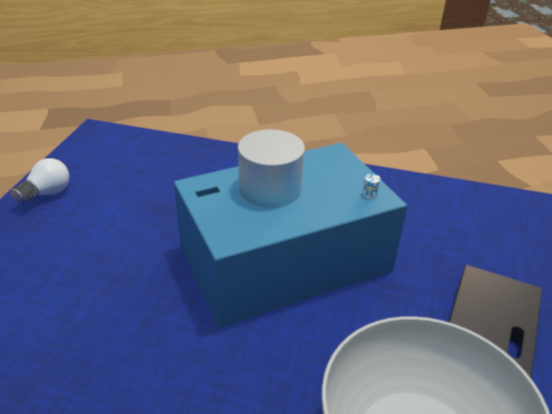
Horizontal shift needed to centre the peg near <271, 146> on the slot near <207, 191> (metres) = 0.033
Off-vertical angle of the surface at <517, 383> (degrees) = 7
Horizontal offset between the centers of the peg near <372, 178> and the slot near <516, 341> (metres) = 0.091
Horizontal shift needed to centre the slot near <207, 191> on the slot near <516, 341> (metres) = 0.162
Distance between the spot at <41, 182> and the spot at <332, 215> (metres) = 0.188
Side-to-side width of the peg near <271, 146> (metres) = 0.033
